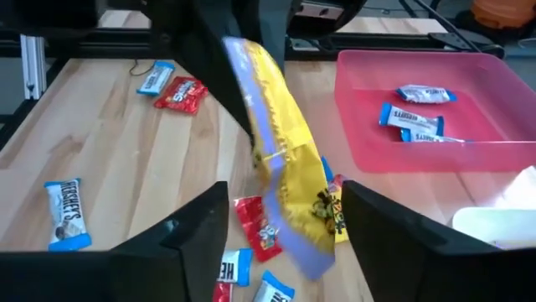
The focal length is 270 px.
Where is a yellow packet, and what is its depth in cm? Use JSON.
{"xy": [289, 164], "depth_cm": 9.7}
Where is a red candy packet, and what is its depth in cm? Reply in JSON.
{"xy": [260, 231], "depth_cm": 28.3}
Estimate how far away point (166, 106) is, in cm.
40.0
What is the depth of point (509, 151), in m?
0.320
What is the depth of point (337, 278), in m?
0.263
